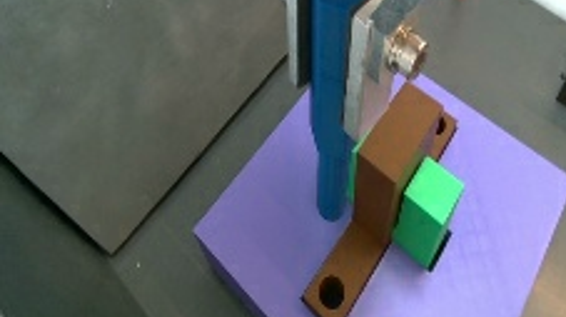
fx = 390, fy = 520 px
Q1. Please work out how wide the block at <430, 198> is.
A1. 0.031 meters

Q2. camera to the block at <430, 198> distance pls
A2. 0.263 meters

